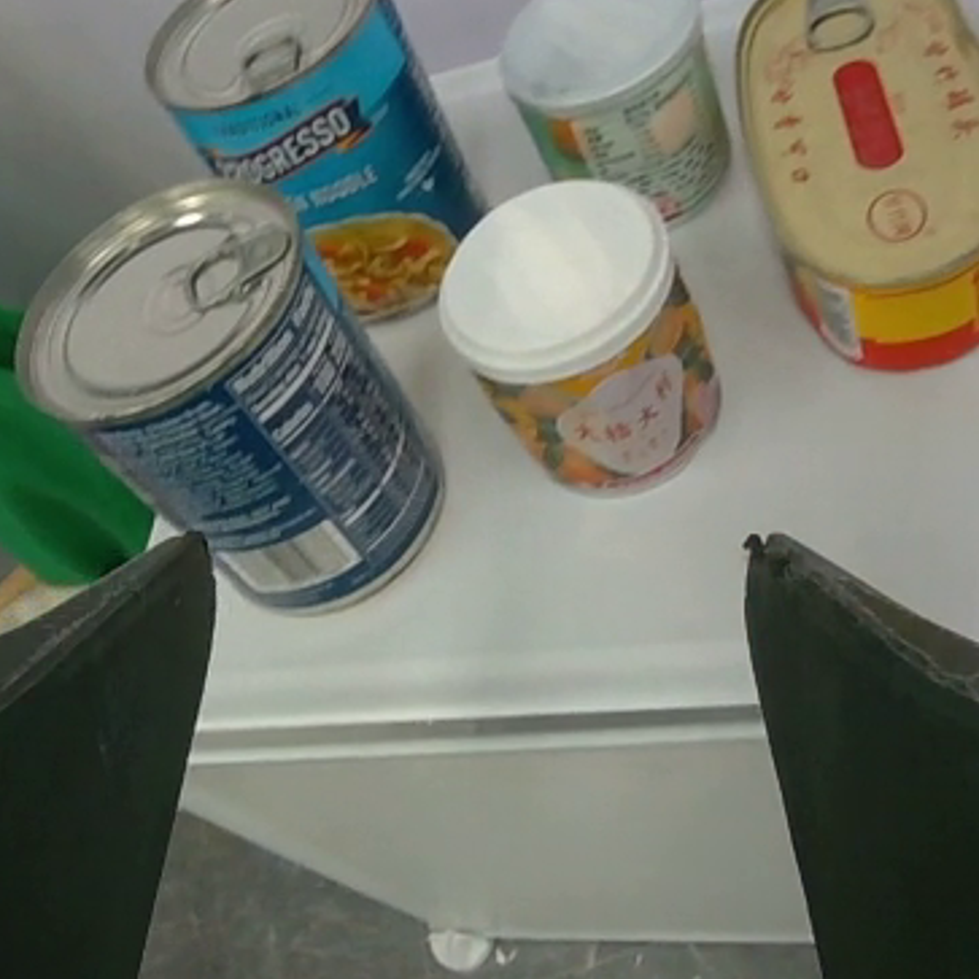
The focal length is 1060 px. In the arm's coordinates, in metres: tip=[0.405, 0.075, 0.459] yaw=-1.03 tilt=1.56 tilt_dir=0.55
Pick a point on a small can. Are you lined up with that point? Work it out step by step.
Small can: at (184, 338)
Going straight down, the gripper lands at: (704, 858)
Offset right in the picture ≈ -0.093 m
Offset up in the picture ≈ 0.107 m
Picture right, in the arm's axes = (cos(yaw), sin(yaw)) = (cos(-1.03), sin(-1.03)) = (0.515, -0.857)
Picture up, in the arm's axes = (-sin(yaw), cos(yaw)) = (0.857, 0.515)
Move = offset right × picture right + offset up × picture up = -0.093 × (0.515, -0.857) + 0.107 × (0.857, 0.515) = (0.044, 0.135) m
New position = tip + move = (0.405, 0.075) + (0.044, 0.135) = (0.449, 0.210) m
Length of the move = √(0.044² + 0.135²) = 0.142 m
Lined up (within 0.02 m)? 0.142 ≥ 0.02, so no
